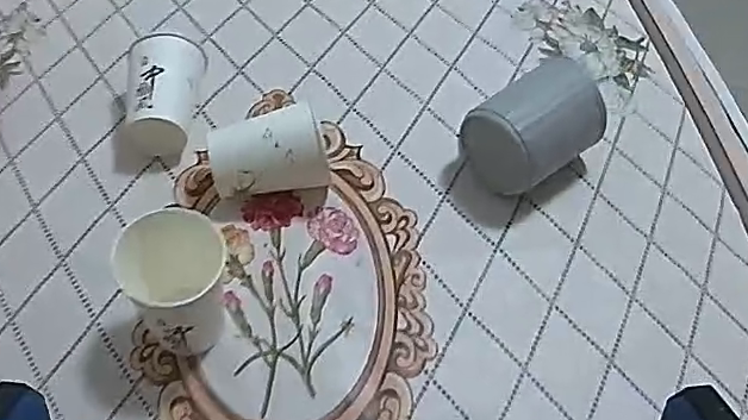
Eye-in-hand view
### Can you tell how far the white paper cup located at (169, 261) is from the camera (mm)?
roughly 453 millimetres

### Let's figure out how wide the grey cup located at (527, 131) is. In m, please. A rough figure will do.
roughly 0.08 metres

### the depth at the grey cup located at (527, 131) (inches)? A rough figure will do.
roughly 22 inches

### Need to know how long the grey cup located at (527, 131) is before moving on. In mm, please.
roughly 126 millimetres

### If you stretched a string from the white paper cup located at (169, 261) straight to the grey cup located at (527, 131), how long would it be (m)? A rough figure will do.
roughly 0.28 metres

